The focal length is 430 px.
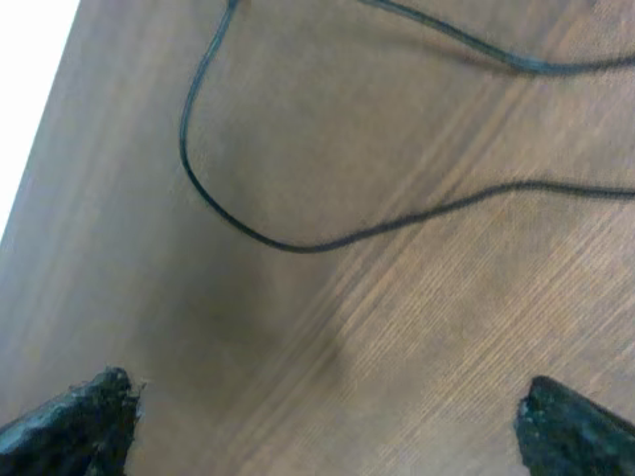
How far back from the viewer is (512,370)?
0.240 metres

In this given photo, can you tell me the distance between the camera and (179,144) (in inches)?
14.94

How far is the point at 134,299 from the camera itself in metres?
0.418

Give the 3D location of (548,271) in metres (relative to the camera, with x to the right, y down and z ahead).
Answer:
(0.126, 0.018, 0.229)

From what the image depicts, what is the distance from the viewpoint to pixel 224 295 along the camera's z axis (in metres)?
0.355

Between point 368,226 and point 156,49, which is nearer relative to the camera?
point 368,226

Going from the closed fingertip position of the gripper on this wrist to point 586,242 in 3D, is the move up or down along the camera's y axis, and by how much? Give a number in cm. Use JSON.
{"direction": "up", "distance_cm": 3.2}

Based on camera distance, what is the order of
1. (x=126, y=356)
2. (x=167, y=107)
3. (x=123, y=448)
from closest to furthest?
(x=123, y=448)
(x=167, y=107)
(x=126, y=356)

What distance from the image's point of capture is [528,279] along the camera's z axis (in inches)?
9.24

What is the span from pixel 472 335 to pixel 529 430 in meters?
0.168

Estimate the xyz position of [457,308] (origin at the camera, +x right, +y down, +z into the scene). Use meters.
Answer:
(0.084, 0.043, 0.256)

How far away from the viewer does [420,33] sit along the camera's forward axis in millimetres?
264

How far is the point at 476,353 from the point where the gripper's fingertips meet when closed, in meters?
0.183

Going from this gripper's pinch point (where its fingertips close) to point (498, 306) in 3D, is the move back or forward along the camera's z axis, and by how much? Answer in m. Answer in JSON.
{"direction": "forward", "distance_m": 0.149}

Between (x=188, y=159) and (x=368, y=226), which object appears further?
(x=188, y=159)

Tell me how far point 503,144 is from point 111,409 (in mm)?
230

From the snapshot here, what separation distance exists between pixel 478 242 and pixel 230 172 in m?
0.199

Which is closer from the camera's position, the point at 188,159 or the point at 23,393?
the point at 188,159

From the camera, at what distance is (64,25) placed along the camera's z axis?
1.457 ft

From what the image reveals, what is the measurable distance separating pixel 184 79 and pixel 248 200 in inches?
5.05

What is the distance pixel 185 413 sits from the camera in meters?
0.382

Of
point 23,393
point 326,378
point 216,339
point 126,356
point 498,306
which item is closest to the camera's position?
point 498,306

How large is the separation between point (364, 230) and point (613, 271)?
143mm

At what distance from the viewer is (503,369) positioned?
0.243 meters

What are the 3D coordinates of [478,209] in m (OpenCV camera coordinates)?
(0.094, -0.017, 0.248)

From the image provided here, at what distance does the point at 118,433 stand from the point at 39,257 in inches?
20.07

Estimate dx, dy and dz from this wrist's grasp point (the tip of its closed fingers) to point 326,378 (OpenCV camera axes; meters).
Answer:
(0.003, 0.065, 0.209)
